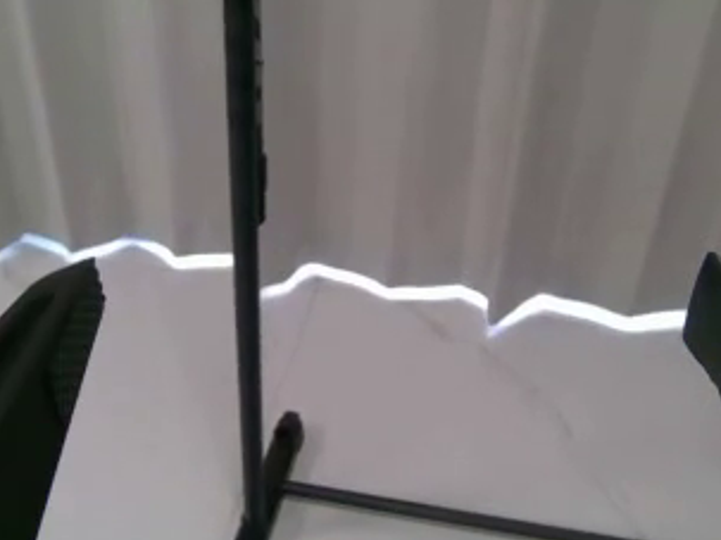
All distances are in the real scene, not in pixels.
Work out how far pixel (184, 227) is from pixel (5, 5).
0.50 metres

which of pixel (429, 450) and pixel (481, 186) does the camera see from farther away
Pixel (481, 186)

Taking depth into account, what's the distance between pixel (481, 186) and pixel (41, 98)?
0.81 metres

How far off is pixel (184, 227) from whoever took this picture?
1.52 metres

